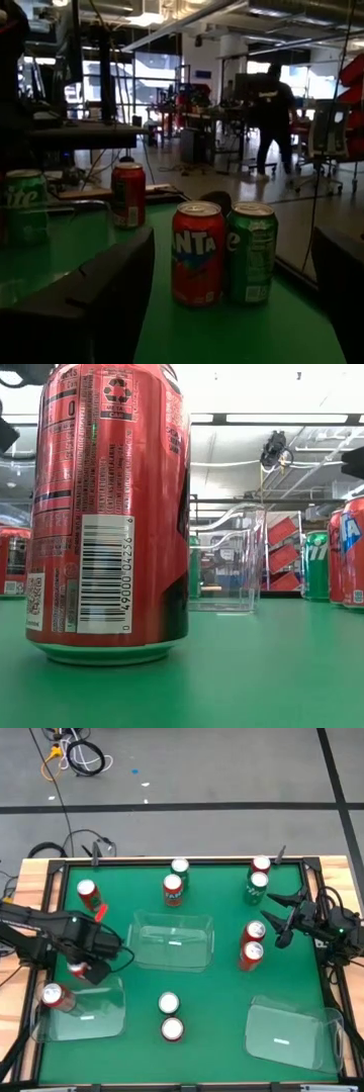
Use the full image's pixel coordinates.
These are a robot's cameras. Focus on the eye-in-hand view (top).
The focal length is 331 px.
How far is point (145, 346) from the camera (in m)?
0.348
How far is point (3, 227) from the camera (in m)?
0.531
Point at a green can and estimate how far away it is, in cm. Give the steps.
Pixel: (252, 253)
Endpoints: (252, 201), (252, 303)
Apparent size = 303 - 201 = 102 px
Actual size: about 12.7 cm
Depth = focal length * actual size / apparent size = 331 * 12.7 / 102 = 41.2 cm
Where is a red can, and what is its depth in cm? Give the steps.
Pixel: (198, 253)
Endpoints: (197, 307), (200, 201)
Apparent size = sqrt((200 - 197)^2 + (307 - 201)^2) = 106 px
Actual size: about 13.1 cm
Depth = focal length * actual size / apparent size = 331 * 13.1 / 106 = 40.9 cm
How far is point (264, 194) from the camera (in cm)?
377.1
